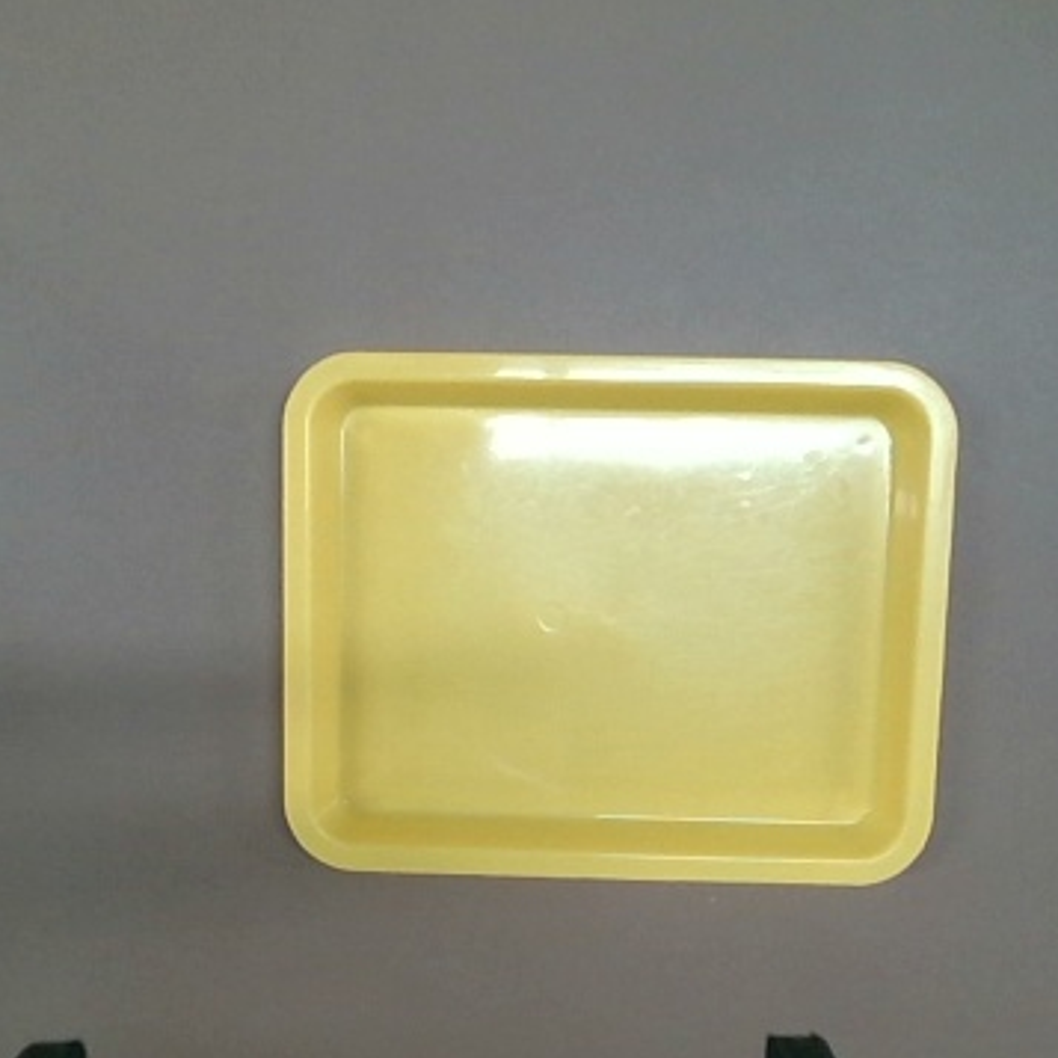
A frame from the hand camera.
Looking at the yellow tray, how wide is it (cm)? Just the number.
33.1
